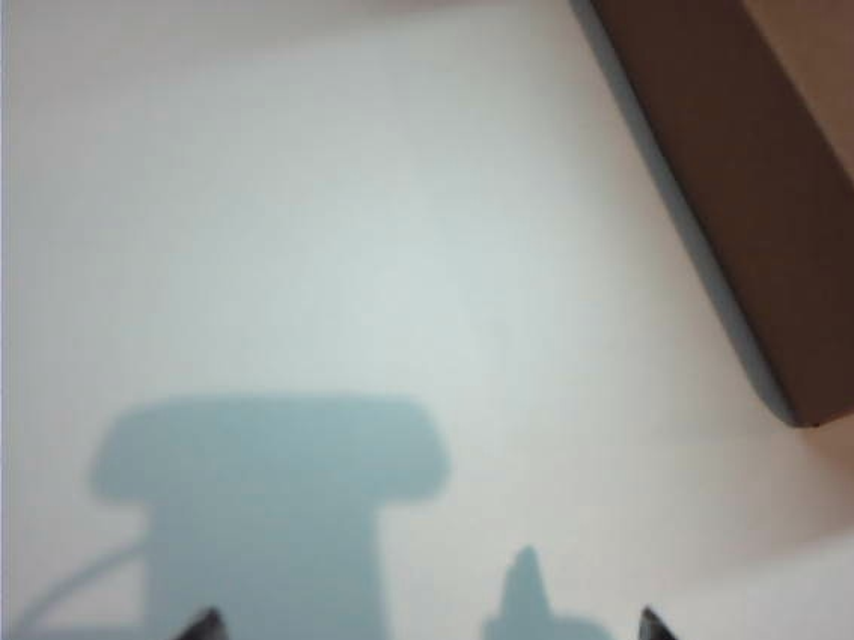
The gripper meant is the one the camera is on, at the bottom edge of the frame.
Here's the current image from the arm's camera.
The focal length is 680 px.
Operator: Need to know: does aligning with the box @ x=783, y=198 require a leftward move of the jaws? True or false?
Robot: false
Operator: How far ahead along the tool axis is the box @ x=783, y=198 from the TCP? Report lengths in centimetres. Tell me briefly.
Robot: Looks like 9.4 cm.
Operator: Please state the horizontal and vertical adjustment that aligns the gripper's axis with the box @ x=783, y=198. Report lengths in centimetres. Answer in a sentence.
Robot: Move 7.6 cm to the right and 3.5 cm up.
